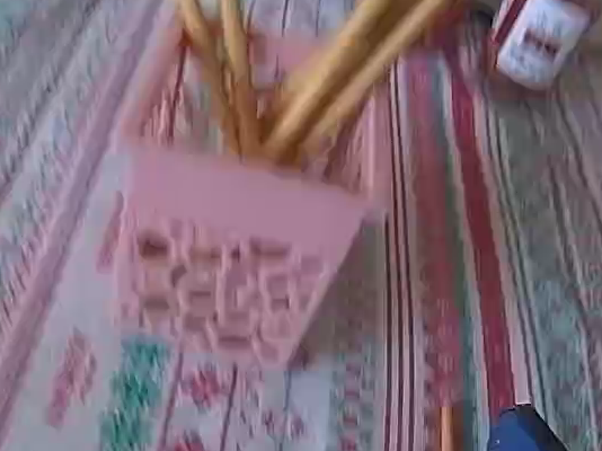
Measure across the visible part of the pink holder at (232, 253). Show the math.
Real span ~ 6.9 cm
Edge pixels: (127, 167), (352, 243)
Apparent span = sqrt((352 - 127)**2 + (243 - 167)**2) = 237 px
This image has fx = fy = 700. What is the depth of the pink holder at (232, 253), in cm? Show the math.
Distance = focal length * real span / apparent span = 700 * 6.9 / 237 = 20.4 cm
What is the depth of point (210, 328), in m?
0.25
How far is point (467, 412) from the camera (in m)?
0.26
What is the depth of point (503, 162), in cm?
37.2
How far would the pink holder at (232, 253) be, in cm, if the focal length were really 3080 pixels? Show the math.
Distance = focal length * real span / apparent span = 3080 * 6.9 / 237 = 89.7 cm
